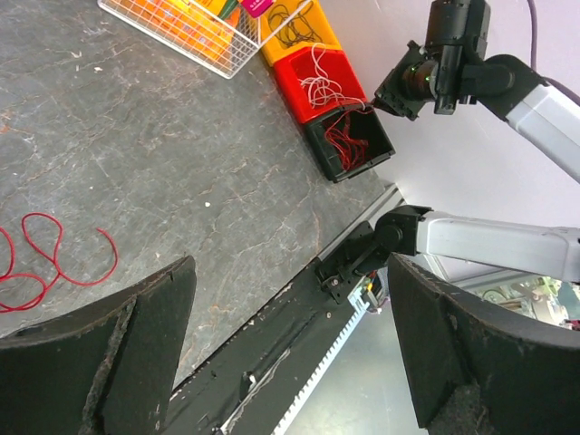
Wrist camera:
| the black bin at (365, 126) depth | 73.8 cm |
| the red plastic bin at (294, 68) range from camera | 64.2 cm |
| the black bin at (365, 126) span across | 12.4 cm |
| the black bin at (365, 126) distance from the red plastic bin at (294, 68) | 19.3 cm |
